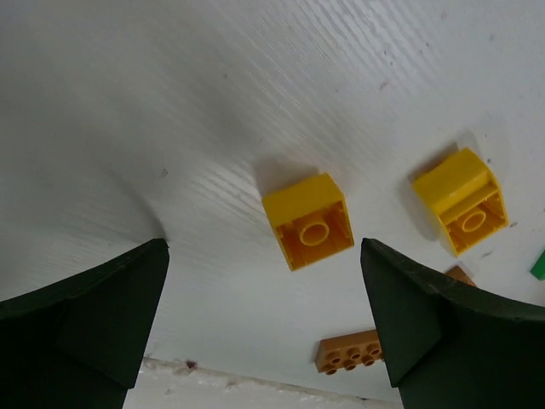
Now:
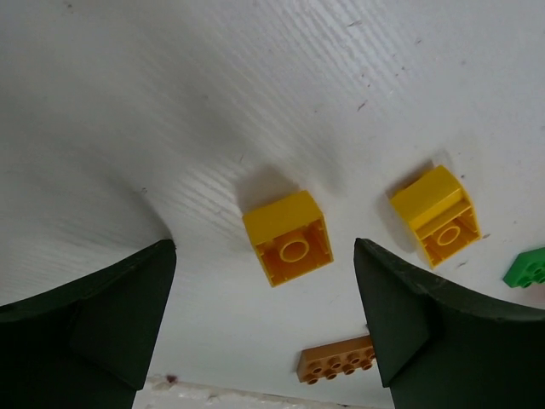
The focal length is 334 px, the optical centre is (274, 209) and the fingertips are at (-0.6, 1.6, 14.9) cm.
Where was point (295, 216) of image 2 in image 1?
[315, 198]
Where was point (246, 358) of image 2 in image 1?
[264, 346]
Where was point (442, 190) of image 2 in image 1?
[467, 173]
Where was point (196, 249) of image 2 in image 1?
[216, 233]
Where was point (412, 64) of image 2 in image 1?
[437, 40]
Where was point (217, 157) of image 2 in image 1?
[235, 138]
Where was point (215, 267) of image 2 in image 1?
[235, 251]
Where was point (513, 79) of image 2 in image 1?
out of view
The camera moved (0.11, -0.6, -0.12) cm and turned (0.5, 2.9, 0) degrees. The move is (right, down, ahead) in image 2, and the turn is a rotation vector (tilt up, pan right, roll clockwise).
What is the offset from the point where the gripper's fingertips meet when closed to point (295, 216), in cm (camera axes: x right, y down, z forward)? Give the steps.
Same point in image 1: (315, 198)
Lens distortion: small
Without the rotation = (315, 198) rotated by (-0.5, -2.9, 0) degrees = (298, 201)
Parallax in y = 201 - 216 = -15 px
Pixels from centre = 201 - 209 = -8 px
Depth = (focal length * move down - pixels from centre * move ahead) / parallax = (334 * (-0.6) - (-8) * (-0.12)) / (-15) = (-200.4 - 0.96) / (-15) = -201.36 / (-15) = 13.4 cm
Right of the camera = (x - centre x) * depth / focal length = (295 - 274) * 13.4 / 334 = 0.8 cm
Down from the camera = (y - centre y) * depth / focal length = (216 - 209) * 13.4 / 334 = 0.3 cm
Offset = (right, down, depth) - fingertips = (0.8, 0.3, 13.4) - (-0.6, 1.6, 14.9) = (1.4, -1.3, -1.5) cm
Between the fingers? no
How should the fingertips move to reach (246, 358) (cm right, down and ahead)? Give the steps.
Same point in image 1: (264, 346)
Lens distortion: small
Without the rotation = (264, 346) rotated by (-0.5, -2.9, 0) degrees = (247, 350)
Parallax in y = 350 - 358 = -8 px, too small to triangulate
Estimated depth: about 22.7 cm
Right of the camera = (x - centre x) * depth / focal length = (246 - 274) * 22.7 / 334 = -1.9 cm
Down from the camera = (y - centre y) * depth / focal length = (358 - 209) * 22.7 / 334 = 10.1 cm
Offset = (right, down, depth) - fingertips = (-1.9, 10.1, 22.7) - (-0.6, 1.6, 14.9) = (-1.3, 8.5, 7.8) cm
Between the fingers? no
